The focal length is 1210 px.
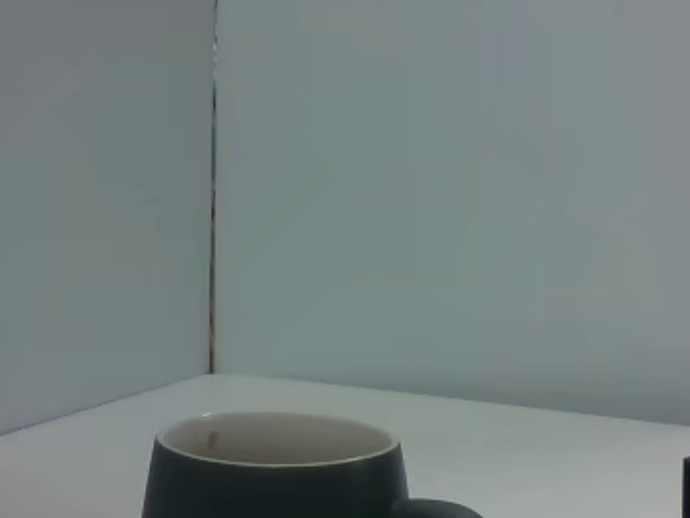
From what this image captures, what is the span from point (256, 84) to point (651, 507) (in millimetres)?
435

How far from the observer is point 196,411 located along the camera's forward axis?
0.813m

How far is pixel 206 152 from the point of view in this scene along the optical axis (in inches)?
35.92

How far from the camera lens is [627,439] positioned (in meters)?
0.781

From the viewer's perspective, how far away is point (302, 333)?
3.017ft

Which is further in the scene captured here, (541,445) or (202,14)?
(202,14)

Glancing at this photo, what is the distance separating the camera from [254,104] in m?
0.914

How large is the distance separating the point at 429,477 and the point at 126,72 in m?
0.343

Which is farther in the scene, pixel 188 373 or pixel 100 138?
pixel 188 373

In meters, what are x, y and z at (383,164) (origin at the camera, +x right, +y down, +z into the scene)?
(0.028, -0.069, 0.884)

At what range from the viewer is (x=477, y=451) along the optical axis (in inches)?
29.07

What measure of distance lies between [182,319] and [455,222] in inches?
8.40

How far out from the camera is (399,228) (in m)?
0.885

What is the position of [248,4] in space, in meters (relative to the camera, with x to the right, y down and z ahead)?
(-0.072, -0.191, 0.907)

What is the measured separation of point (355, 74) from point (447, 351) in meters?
0.211

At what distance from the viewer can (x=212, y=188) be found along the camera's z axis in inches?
36.50

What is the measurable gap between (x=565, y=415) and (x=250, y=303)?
247mm

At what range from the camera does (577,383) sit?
0.855 m

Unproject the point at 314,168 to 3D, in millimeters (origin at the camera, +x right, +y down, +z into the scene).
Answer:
(-23, -68, 903)

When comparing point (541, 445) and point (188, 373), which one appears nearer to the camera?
point (541, 445)

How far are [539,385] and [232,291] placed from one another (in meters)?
0.240
